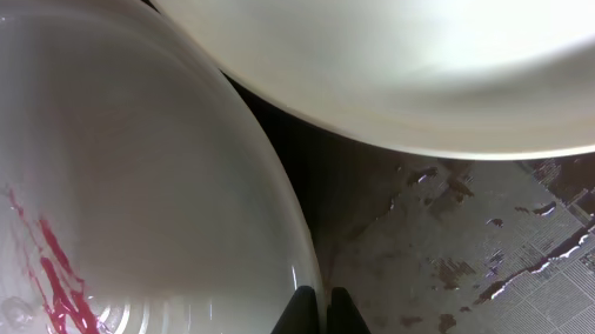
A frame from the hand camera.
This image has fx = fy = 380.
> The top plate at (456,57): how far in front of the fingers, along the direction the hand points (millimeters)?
25mm
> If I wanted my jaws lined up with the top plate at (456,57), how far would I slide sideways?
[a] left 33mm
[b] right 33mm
b
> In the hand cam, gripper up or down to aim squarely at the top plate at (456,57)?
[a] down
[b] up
b
